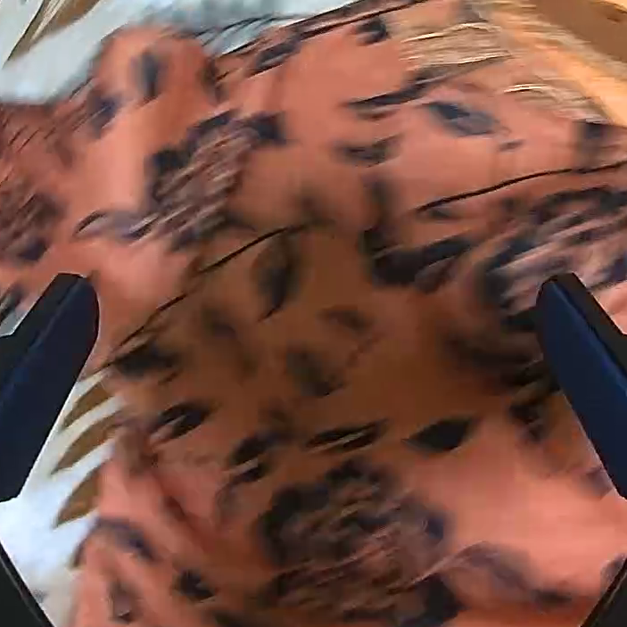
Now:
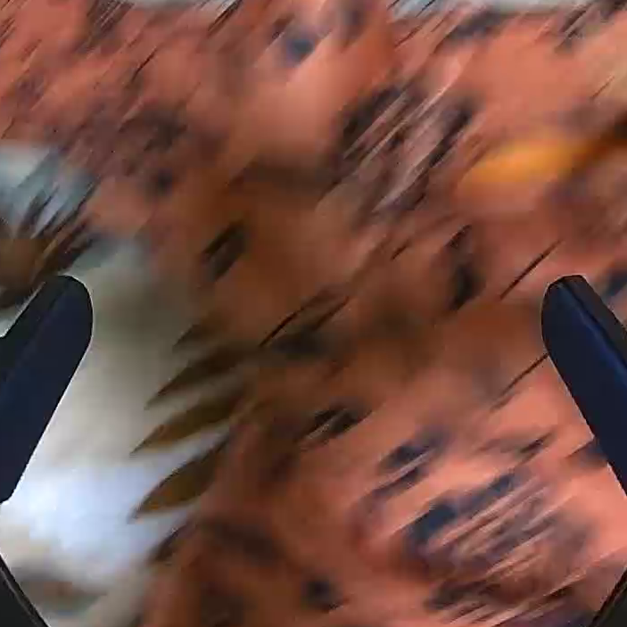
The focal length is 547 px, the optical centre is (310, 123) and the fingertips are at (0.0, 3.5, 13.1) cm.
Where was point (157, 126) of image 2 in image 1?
[38, 207]
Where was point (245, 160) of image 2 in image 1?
[79, 221]
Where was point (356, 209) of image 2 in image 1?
[168, 239]
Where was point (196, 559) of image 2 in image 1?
[100, 555]
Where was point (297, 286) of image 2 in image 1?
[130, 313]
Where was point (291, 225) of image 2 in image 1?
[121, 263]
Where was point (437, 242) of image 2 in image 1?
[247, 253]
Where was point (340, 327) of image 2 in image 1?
[172, 342]
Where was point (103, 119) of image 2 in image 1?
[8, 210]
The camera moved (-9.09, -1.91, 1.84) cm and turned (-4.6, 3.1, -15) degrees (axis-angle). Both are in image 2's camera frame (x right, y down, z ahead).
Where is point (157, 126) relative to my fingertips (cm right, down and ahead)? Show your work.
Match in image 1: (38, 207)
Lens distortion: too large to triangulate
Depth by eye: about 22.9 cm
Right of the camera: about -6.6 cm
Down from the camera: about 0.1 cm
From the fingertips = (right, down, depth) - fingertips = (-6.6, 0.1, 22.9) - (0.0, 3.5, 13.1) = (-6.6, -3.4, 9.8) cm
Between the fingers? no
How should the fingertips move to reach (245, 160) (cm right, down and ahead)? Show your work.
Match in image 1: (79, 221)
Lens distortion: too large to triangulate
Depth by eye: about 21.2 cm
Right of the camera = (x - centre x) * depth / focal length = (245 - 310) * 21.2 / 547 = -2.5 cm
Down from the camera = (y - centre y) * depth / focal length = (160 - 123) * 21.2 / 547 = 1.4 cm
From the fingertips = (right, down, depth) - fingertips = (-2.5, 1.4, 21.2) - (0.0, 3.5, 13.1) = (-2.5, -2.1, 8.1) cm
Between the fingers? no
